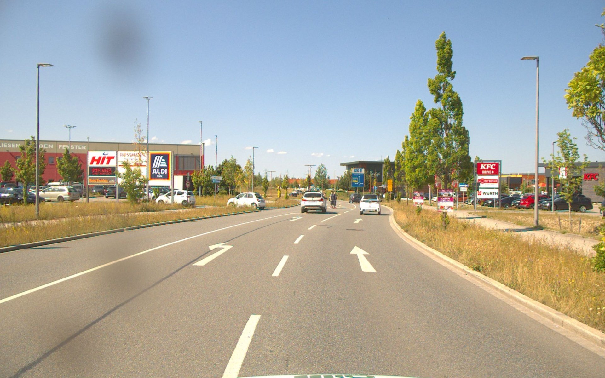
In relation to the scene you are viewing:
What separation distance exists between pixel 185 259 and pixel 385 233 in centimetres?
1013

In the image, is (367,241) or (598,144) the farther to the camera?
(367,241)

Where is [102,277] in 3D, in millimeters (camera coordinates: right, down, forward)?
(-3623, 1539, 9012)

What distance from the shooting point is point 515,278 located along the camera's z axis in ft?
27.1

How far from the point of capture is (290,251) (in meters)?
13.0

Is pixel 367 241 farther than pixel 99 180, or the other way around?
pixel 99 180

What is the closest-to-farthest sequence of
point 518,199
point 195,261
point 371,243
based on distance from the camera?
point 195,261
point 371,243
point 518,199

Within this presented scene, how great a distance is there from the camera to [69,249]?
44.9ft

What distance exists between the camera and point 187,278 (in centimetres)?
868

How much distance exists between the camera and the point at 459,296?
7.75 metres

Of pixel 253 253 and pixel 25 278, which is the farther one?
pixel 253 253

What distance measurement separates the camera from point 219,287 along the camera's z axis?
795 centimetres

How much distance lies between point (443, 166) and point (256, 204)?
28195 mm

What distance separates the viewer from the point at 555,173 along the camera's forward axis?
29.7 m

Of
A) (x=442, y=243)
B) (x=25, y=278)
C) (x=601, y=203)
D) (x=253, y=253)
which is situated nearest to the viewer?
(x=25, y=278)

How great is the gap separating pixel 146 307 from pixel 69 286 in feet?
7.55

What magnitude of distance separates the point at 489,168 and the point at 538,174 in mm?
25915

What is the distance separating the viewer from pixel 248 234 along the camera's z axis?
17.7 meters

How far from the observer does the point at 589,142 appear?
7.71 metres

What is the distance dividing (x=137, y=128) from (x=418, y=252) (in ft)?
100.0

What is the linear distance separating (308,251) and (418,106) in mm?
19687

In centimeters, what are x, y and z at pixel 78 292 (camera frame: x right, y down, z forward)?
(-340, 151, 757)

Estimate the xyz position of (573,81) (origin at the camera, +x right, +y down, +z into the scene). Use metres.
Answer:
(4.04, -1.51, 7.73)
